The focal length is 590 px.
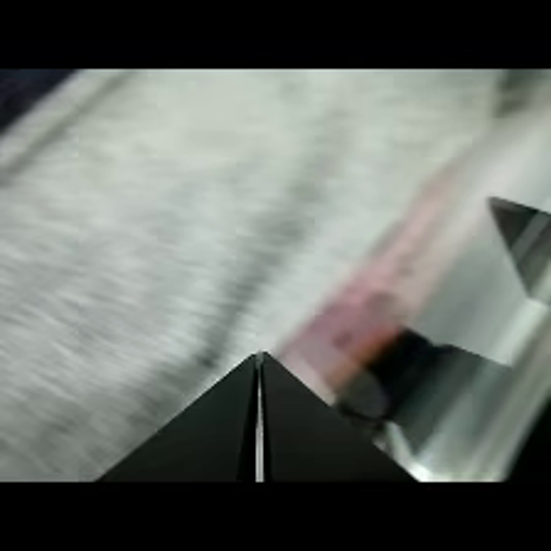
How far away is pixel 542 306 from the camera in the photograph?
44.8 centimetres

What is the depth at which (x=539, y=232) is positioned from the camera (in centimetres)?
43.1

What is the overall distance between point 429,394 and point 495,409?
0.12m

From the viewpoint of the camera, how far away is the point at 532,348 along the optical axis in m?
0.49

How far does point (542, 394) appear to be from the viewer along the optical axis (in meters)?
0.47

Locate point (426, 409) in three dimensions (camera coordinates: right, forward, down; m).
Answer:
(0.111, 0.385, 0.081)

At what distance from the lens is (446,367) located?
0.39 meters

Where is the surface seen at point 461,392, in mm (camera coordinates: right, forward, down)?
(138, 398, 72)

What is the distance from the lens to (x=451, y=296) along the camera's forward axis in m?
0.36

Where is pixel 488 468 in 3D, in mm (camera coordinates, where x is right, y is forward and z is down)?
(175, 447, 139)

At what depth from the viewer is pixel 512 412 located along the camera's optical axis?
46.7cm

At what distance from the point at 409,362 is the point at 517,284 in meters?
0.12

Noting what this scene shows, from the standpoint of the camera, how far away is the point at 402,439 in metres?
0.38

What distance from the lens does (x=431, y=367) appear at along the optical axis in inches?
14.72

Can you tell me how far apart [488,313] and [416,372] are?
3.19 inches

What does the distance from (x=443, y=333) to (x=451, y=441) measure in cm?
8.7

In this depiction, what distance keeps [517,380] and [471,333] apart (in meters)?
0.12

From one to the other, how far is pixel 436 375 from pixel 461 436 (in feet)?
0.24
